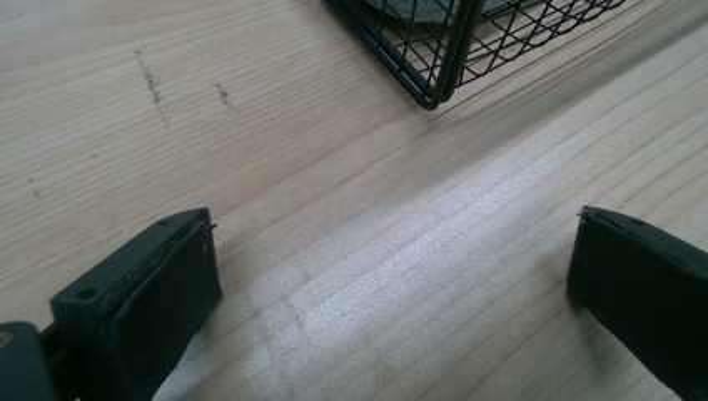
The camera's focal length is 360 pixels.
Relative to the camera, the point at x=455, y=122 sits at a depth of one hundred twenty millimetres.
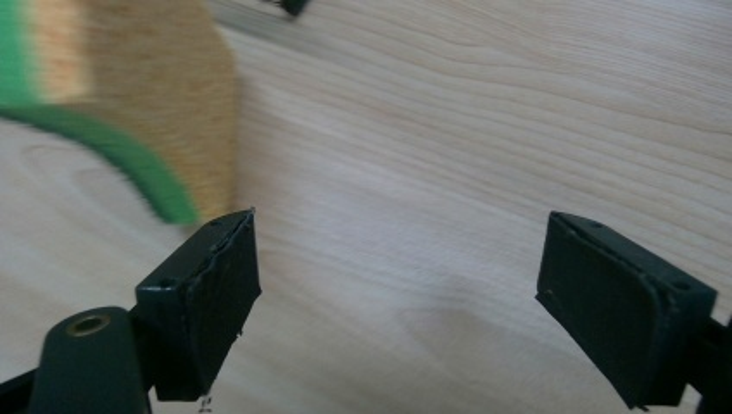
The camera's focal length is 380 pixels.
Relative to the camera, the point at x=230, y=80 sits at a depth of one hundred fifty-five millimetres.
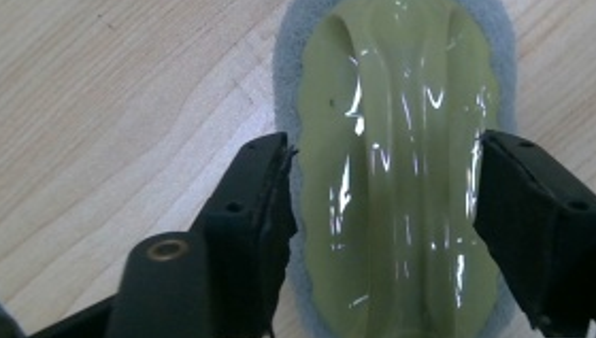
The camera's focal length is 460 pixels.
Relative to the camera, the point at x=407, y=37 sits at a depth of one hundred twenty-three millimetres.
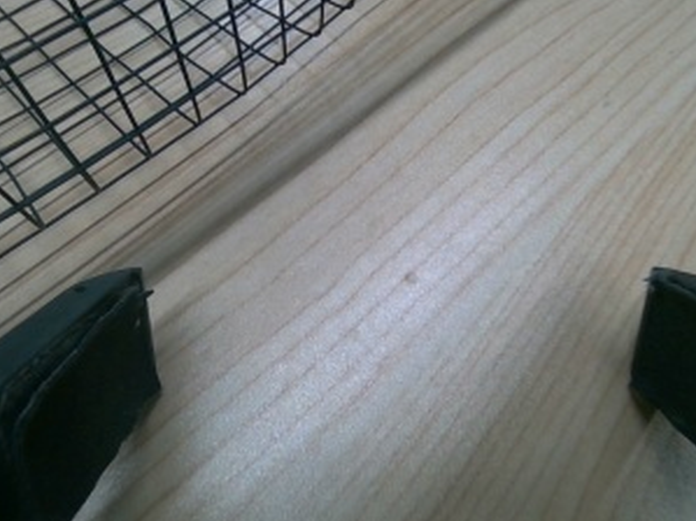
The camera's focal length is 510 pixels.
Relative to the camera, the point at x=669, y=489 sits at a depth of eighty-eight millimetres.
